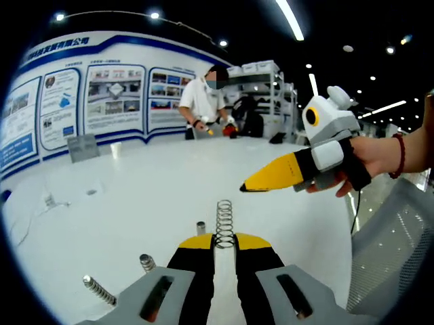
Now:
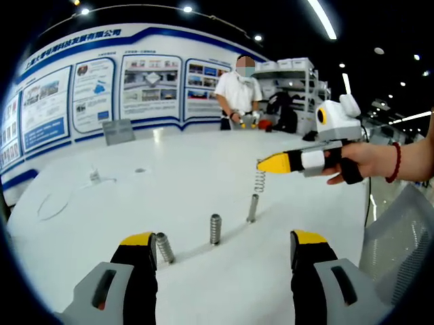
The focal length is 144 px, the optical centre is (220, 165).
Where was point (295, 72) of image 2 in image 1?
[260, 75]
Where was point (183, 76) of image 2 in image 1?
[146, 86]
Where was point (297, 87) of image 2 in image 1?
[262, 91]
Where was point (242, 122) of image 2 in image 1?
[206, 130]
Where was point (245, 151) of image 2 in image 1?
[205, 161]
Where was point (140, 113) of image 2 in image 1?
[104, 127]
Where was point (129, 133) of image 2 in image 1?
[93, 148]
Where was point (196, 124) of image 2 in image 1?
[160, 135]
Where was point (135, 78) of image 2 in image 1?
[99, 89]
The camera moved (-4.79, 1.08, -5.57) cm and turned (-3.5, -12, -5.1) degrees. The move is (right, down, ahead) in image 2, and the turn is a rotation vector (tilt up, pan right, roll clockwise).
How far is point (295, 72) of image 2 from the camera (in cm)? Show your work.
In image 1: (260, 75)
Lens distortion: too large to triangulate
Depth ≈ 172.9 cm
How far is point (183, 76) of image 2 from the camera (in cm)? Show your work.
In image 1: (146, 86)
Lens distortion: too large to triangulate
Depth ≈ 193.3 cm
